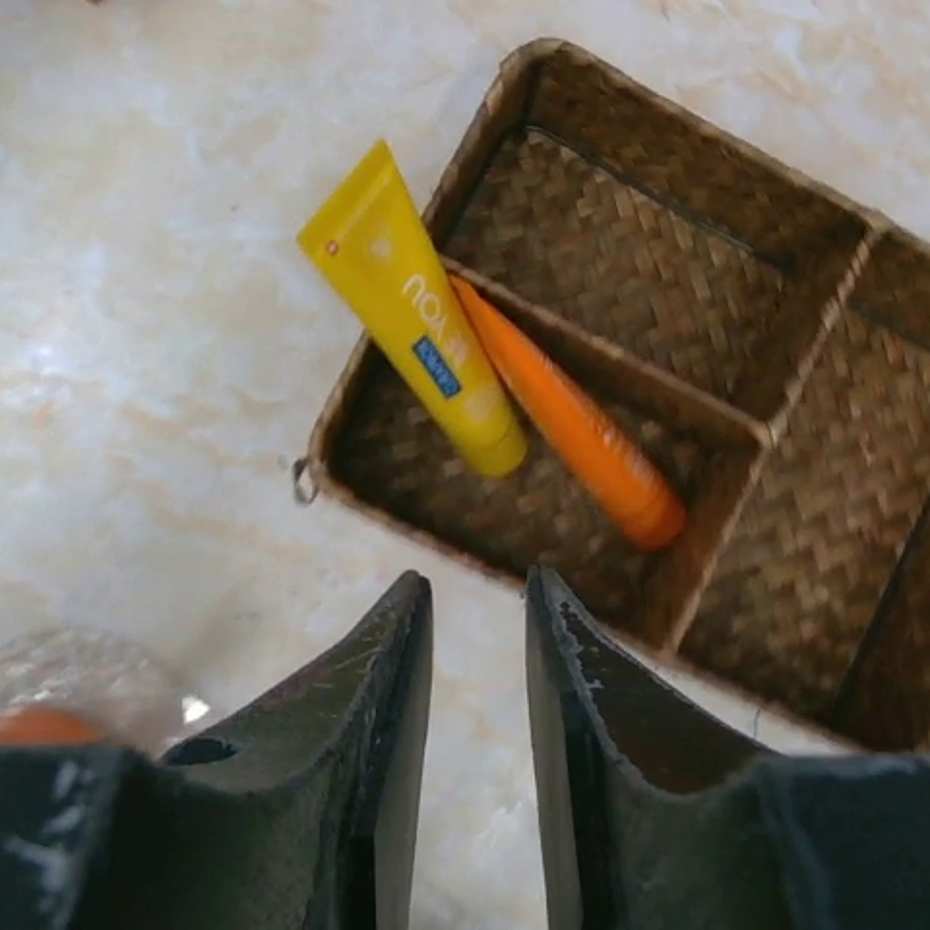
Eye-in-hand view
If the gripper shifted slightly right, as seen from its camera, would its distance to the orange tube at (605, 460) become smaller or larger? Answer: smaller
Where, left or right, would the orange tube be in a top-bottom flipped copy of the picture? Answer: right
